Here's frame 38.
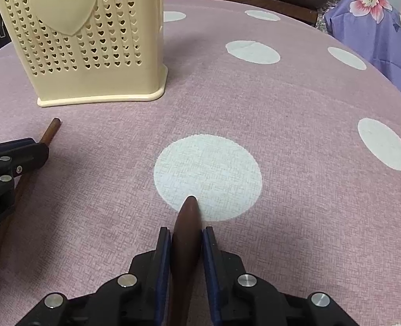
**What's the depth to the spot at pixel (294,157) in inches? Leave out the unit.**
6.8

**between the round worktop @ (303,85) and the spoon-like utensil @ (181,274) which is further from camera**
round worktop

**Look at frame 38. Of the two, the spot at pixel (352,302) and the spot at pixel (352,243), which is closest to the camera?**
spot at pixel (352,302)

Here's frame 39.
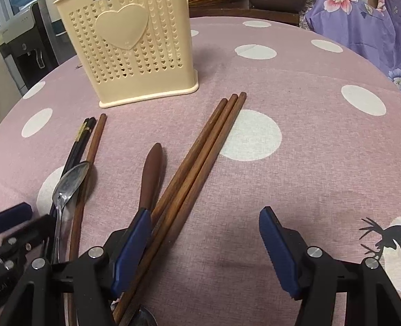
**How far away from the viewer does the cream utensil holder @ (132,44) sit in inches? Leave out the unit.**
7.5

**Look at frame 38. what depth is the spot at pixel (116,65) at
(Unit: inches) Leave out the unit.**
7.1

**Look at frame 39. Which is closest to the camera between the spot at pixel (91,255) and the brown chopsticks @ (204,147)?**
spot at pixel (91,255)

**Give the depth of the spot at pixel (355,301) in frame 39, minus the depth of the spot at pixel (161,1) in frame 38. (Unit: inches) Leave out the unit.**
-4.8

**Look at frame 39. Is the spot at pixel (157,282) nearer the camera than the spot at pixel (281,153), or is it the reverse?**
spot at pixel (157,282)

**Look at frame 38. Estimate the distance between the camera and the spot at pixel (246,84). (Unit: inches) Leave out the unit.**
9.1

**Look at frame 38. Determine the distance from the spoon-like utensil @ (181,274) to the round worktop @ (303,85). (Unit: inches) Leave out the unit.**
9.0

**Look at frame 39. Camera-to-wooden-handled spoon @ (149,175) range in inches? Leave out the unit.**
6.6

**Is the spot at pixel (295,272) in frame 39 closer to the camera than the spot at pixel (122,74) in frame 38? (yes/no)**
yes

